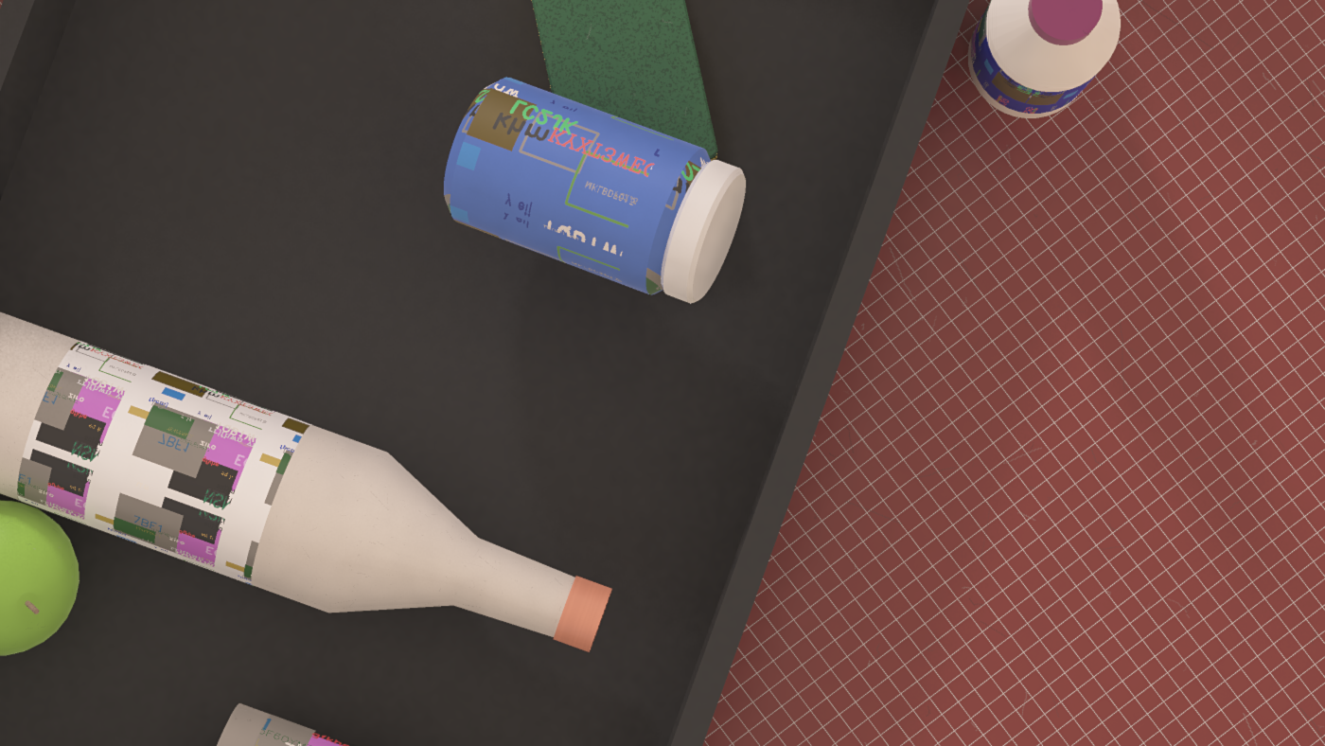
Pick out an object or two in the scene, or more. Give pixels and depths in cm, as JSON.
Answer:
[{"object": "jar", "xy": [592, 190], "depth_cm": 133.5}]

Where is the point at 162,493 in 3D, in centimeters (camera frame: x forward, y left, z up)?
(135.6, 21.8, -5.2)

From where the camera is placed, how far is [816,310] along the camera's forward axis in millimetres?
1437

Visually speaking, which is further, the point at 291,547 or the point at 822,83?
the point at 822,83

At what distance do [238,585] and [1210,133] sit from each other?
1.622 feet

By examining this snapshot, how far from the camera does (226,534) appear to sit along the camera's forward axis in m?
1.359

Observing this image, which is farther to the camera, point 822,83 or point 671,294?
point 822,83

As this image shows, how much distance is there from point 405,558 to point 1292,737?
16.33 inches

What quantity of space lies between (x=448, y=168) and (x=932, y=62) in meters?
0.218

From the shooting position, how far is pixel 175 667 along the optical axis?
1.425 m

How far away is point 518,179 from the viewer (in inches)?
52.84

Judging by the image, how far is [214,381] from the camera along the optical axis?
4.704ft

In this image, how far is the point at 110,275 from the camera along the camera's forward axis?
1437 mm

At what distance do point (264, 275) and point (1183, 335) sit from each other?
425 millimetres

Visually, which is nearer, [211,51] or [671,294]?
[671,294]

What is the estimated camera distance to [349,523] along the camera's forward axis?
135.4 centimetres

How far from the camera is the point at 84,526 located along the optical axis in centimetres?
142.9

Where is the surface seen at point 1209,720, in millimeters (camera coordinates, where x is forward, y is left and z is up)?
(1428, -250, -159)
